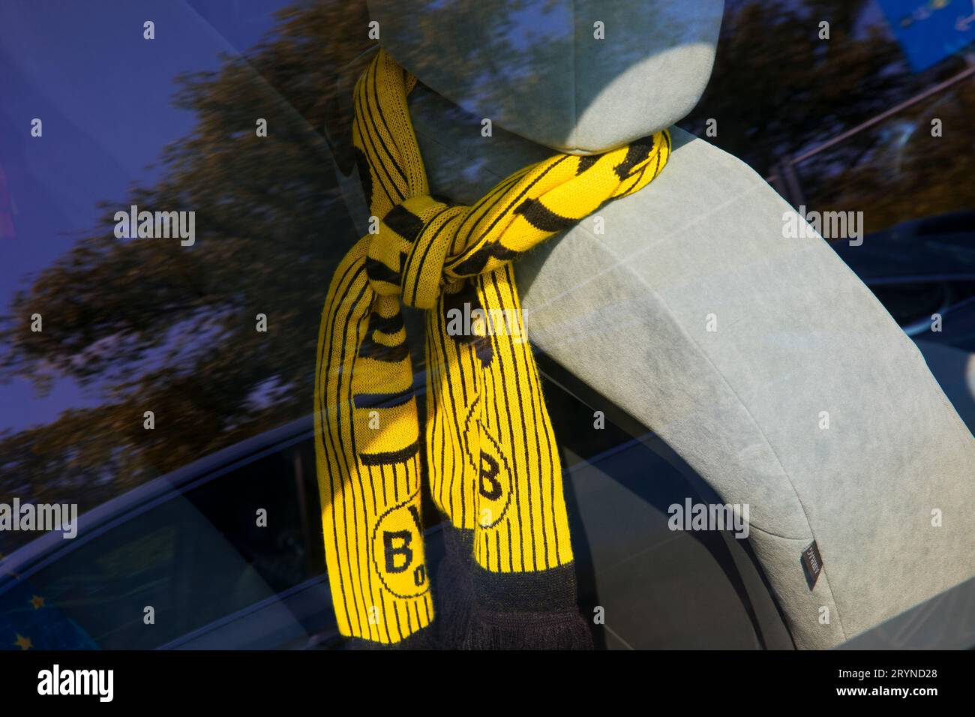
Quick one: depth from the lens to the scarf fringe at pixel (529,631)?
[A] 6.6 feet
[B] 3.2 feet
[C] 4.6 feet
C
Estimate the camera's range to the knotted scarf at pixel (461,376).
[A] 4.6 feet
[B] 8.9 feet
A
